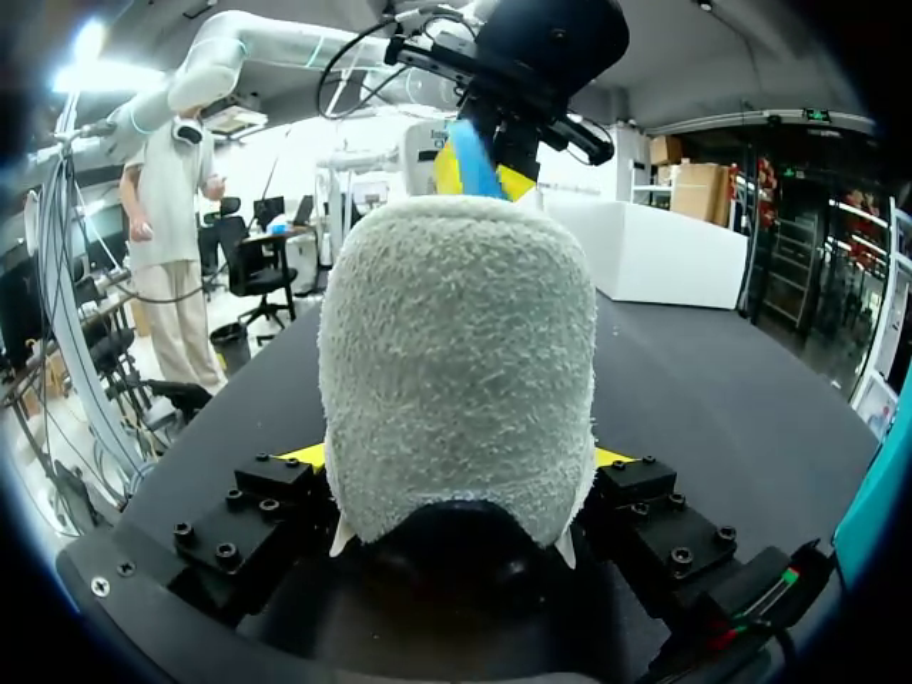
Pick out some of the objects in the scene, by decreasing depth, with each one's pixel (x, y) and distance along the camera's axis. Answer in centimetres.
1. cardboard box: [666, 175], 318.4 cm
2. cardboard box: [664, 150], 305.6 cm
3. black office chair: [254, 271], 195.2 cm
4. computer monitor: [304, 214], 190.0 cm
5. black trash bin: [230, 342], 133.5 cm
6. white box: [634, 252], 35.3 cm

